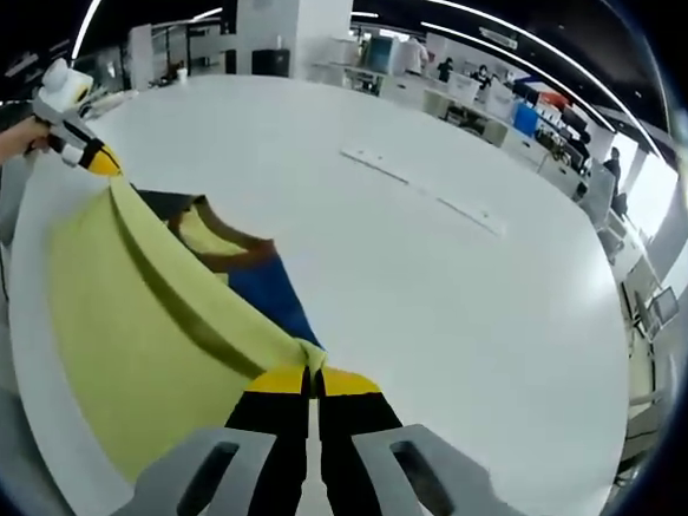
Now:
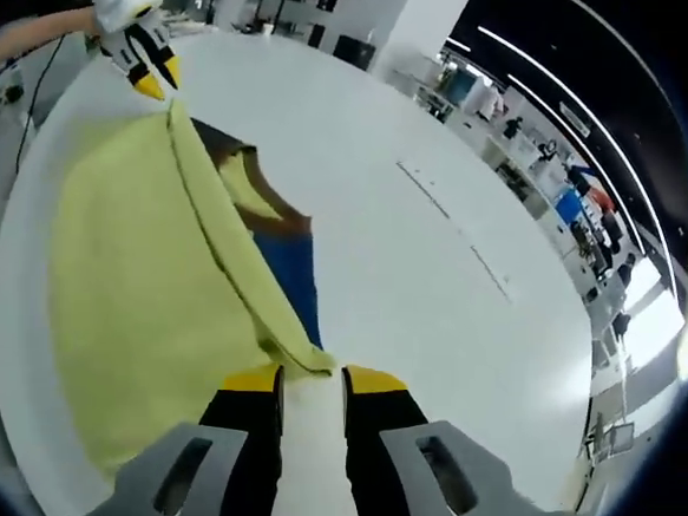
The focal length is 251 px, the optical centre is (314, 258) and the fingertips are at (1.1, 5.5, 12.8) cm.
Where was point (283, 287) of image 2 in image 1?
[265, 312]
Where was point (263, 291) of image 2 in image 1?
[244, 324]
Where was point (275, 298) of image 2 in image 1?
[258, 326]
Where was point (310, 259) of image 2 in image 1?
[285, 276]
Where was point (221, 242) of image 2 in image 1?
[192, 297]
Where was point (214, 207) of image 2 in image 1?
[178, 268]
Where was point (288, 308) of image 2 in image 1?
[274, 330]
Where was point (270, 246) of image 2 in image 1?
[244, 279]
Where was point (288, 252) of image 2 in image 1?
[262, 278]
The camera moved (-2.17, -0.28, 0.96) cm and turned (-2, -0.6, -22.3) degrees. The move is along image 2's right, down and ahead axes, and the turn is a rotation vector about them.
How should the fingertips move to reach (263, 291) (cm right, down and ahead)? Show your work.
Same point in image 1: (244, 324)
Lens distortion: too large to triangulate
Depth by eye ≈ 16.6 cm
Right of the camera = (x - centre x) · depth / focal length = (263 - 314) · 16.6 / 251 = -3.4 cm
Down from the camera = (y - centre y) · depth / focal length = (291 - 258) · 16.6 / 251 = 2.2 cm
Offset = (right, down, depth) - fingertips = (-3.4, 2.2, 16.6) - (1.1, 5.5, 12.8) = (-4.5, -3.3, 3.8) cm
If I closed now, would that point be between the fingertips? no
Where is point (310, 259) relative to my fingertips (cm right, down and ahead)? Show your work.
Same point in image 1: (285, 276)
Lens distortion: small
Corrected for the turn = (285, 276) rotated by (2, 0.6, 22.3) degrees = (285, 256)
Disparity in x = 285 - 310 = -25 px
Pixels from centre = 285 - 314 = -29 px
Depth = (focal length · move right - pixels from centre · move ahead) / disparity = (251 · (-2.17) - (-29) · 0.96) / (-25) = (-544.67 - (-27.84)) / (-25) = -516.83 / (-25) = 20.7 cm
Right of the camera = (x - centre x) · depth / focal length = (310 - 314) · 20.7 / 251 = -0.3 cm
Down from the camera = (y - centre y) · depth / focal length = (259 - 258) · 20.7 / 251 = 0.1 cm
Offset = (right, down, depth) - fingertips = (-0.3, 0.1, 20.7) - (1.1, 5.5, 12.8) = (-1.4, -5.4, 7.9) cm
If I closed now, would that point be between the fingertips? no
